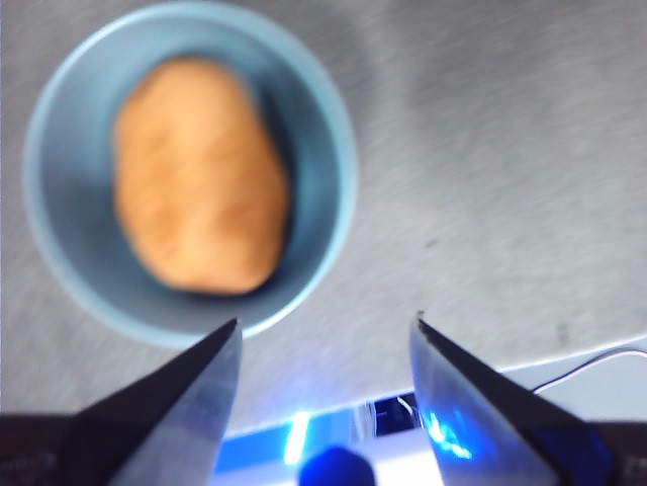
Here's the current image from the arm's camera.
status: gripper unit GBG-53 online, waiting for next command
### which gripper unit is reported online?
The unit reported online is GBG-53.

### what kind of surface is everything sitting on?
It's a grey, slightly mottled flat surface.

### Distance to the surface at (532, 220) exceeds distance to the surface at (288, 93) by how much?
3.4 centimetres

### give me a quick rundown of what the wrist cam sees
A round blue-grey bowl with a lumpy orange-brown item in it sits on a grey surface. Two gripper fingers reach in from the bottom corners, and there's a bright blue glow between them at the bottom edge. The view is a bit blurry.

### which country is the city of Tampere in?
Tampere is in Finland.

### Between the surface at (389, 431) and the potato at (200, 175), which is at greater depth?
the potato at (200, 175)

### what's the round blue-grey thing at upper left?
a bowl

